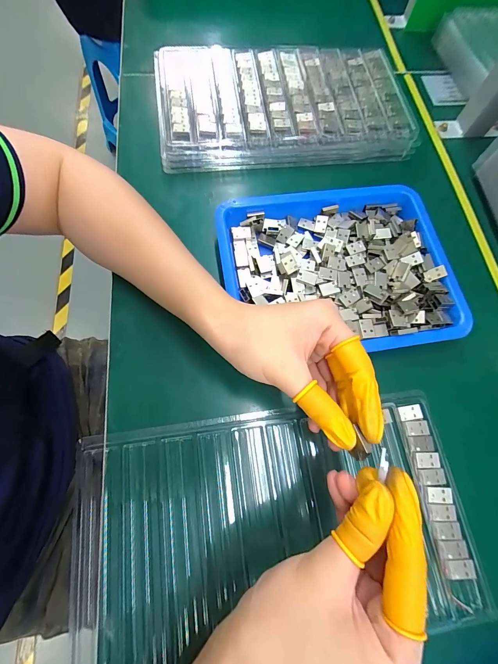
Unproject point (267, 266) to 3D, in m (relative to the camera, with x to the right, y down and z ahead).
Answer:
(0.018, -0.065, 0.288)

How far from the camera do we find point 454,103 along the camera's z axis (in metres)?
0.392

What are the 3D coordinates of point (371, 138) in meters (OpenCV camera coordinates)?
(0.140, -0.221, 0.333)

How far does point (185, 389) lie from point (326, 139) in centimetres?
31.2

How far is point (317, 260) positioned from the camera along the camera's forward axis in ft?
0.926

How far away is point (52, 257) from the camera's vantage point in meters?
1.063

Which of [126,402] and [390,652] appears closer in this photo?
[390,652]

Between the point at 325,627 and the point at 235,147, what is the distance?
15.23 inches

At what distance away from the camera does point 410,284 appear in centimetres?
27.9

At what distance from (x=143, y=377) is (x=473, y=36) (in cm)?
62.4

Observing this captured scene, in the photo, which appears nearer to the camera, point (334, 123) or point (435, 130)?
point (334, 123)

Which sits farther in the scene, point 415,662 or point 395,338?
point 395,338

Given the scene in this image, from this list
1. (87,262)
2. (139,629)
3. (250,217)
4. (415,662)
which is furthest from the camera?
(87,262)

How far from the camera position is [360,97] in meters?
0.348

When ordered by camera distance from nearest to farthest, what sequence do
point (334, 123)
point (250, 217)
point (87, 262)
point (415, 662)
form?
point (415, 662)
point (250, 217)
point (334, 123)
point (87, 262)

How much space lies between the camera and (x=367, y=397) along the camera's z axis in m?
0.169

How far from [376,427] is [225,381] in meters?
0.139

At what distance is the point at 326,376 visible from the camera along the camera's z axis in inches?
8.20

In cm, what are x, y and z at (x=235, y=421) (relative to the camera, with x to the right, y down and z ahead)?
(-1.1, 7.5, 24.6)

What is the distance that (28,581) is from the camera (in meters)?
0.318

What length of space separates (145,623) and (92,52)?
1424mm

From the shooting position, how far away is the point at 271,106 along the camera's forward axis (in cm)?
33.8
